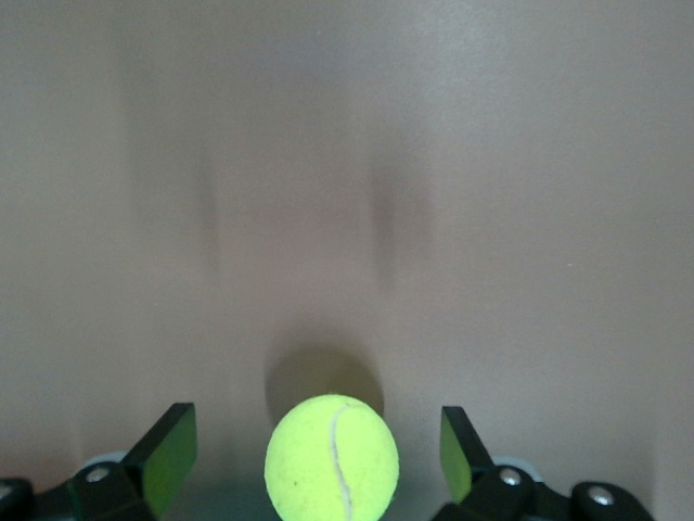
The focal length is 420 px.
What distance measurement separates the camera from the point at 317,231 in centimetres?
22.6

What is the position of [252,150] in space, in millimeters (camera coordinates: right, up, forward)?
(-52, 60, 223)

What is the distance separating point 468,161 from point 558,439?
16.0 cm

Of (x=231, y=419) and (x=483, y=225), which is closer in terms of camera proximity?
(x=483, y=225)

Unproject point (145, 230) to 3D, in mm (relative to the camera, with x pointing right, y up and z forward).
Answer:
(-114, 18, 233)

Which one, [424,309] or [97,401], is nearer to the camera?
[424,309]

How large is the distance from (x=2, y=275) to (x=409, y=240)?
23.6 cm

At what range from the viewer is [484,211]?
0.218 m

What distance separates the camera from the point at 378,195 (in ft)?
0.727

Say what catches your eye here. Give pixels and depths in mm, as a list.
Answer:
- ball [331, 459]: 178 mm

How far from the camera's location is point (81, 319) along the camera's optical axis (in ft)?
0.795

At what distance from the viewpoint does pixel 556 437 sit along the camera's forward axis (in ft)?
0.756

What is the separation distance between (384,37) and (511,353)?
0.178 meters

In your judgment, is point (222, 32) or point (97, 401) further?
point (97, 401)

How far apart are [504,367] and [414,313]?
0.057 m

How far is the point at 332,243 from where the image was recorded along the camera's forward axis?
0.226 meters

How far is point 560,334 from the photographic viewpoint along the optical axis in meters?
0.223

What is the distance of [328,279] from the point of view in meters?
0.229
